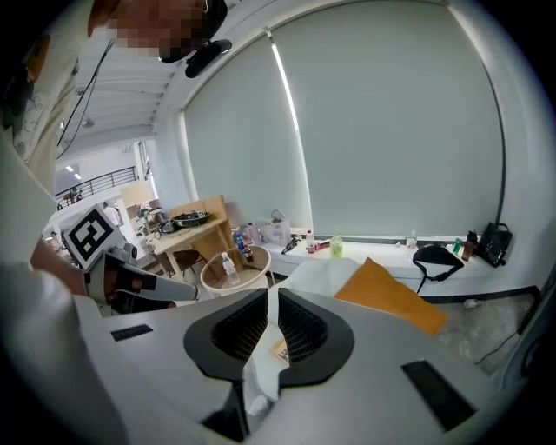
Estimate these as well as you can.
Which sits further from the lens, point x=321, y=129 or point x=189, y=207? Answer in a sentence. Of point x=189, y=207 and point x=321, y=129, the one farther from the camera is point x=189, y=207.
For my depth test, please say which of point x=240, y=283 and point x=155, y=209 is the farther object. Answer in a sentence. Of point x=240, y=283 and point x=155, y=209, the one with the larger depth is point x=155, y=209.
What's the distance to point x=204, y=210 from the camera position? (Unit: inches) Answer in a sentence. Seen from the camera, point x=204, y=210 lies at a depth of 63.1 in.
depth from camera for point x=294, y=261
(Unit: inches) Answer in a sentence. Point x=294, y=261 sits 44.6 in from the camera.
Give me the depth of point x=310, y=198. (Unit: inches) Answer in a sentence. Point x=310, y=198 appears at a camera distance of 41.5 in.
